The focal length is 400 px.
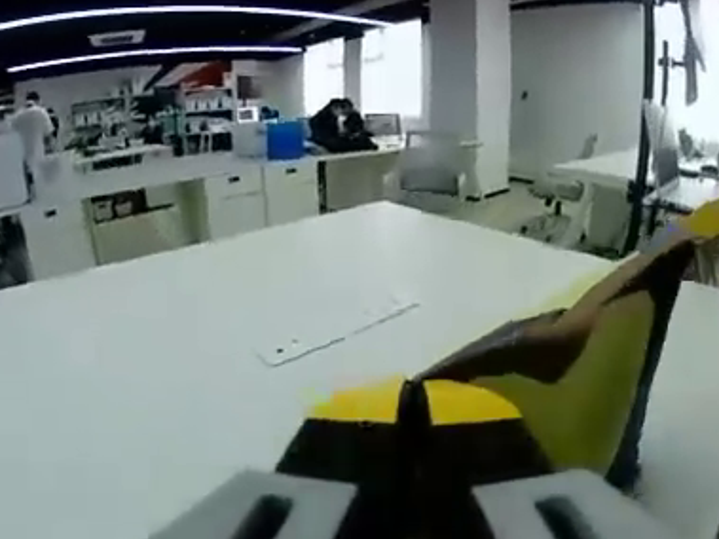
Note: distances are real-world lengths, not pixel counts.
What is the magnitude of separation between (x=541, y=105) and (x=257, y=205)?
155.75 inches

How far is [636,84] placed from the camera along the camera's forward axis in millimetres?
3509

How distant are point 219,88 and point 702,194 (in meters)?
6.26

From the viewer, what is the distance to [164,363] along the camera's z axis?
547 millimetres

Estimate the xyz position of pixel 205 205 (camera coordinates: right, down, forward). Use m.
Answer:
(-0.950, -0.361, 2.312)

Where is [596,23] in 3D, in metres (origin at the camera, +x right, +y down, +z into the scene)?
(2.895, -2.979, 3.606)

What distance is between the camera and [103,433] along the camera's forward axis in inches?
15.57

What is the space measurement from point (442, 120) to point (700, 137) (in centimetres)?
313.7

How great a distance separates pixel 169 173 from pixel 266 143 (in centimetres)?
75.8

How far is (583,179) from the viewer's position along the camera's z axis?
210.1 cm

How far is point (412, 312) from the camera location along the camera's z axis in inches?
27.03

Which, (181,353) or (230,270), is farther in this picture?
(230,270)

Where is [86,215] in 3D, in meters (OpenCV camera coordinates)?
(-1.641, -0.246, 1.964)

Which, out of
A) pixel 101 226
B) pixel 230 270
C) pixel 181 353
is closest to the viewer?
pixel 181 353

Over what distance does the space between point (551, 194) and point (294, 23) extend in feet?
15.67

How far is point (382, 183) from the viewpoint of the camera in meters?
3.25

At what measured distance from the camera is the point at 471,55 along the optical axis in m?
3.91

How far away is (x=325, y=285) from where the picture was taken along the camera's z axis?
2.629 feet

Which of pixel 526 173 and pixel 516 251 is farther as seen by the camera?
pixel 526 173

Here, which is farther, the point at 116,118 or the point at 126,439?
the point at 116,118

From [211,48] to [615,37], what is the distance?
19.892 feet

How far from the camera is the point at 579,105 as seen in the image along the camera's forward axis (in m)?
4.09

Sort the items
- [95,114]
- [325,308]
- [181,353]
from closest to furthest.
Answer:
[181,353] < [325,308] < [95,114]
